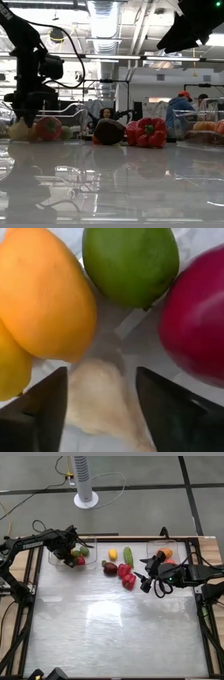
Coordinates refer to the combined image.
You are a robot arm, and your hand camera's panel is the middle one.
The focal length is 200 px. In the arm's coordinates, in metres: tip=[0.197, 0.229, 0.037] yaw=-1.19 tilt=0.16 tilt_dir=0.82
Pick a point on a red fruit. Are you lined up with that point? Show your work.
Red fruit: at (221, 312)
Where the gripper would land: (101, 357)
Offset right in the picture ≈ 0.047 m
Offset up in the picture ≈ 0.036 m
Picture right, in the arm's axes = (cos(yaw), sin(yaw)) = (cos(-1.19), sin(-1.19)) = (0.372, -0.928)
Picture up, in the arm's axes = (-sin(yaw), cos(yaw)) = (0.928, 0.372)
Move = offset right * picture right + offset up * picture up = 0.047 * (0.372, -0.928) + 0.036 * (0.928, 0.372) = (0.051, -0.030) m
Goal = tip + move = (0.197, 0.229) + (0.051, -0.030) = (0.248, 0.199) m
Length of the move = sqrt(0.051^2 + (-0.030)^2) = 0.059 m
Lined up (within 0.02 m)? 0.059 >= 0.02, so no
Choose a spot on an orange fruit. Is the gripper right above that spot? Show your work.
Orange fruit: at (43, 293)
Where the gripper would land: (101, 357)
Offset right in the picture ≈ -0.026 m
Offset up in the picture ≈ 0.044 m
Picture right, in the arm's axes = (cos(yaw), sin(yaw)) = (cos(-1.19), sin(-1.19)) = (0.372, -0.928)
Picture up, in the arm's axes = (-sin(yaw), cos(yaw)) = (0.928, 0.372)
Move = offset right * picture right + offset up * picture up = -0.026 * (0.372, -0.928) + 0.044 * (0.928, 0.372) = (0.031, 0.040) m
Goal = tip + move = (0.197, 0.229) + (0.031, 0.040) = (0.228, 0.269) m
Length of the move = sqrt(0.031^2 + 0.040^2) = 0.051 m
Lined up (within 0.02 m)? 0.051 >= 0.02, so no
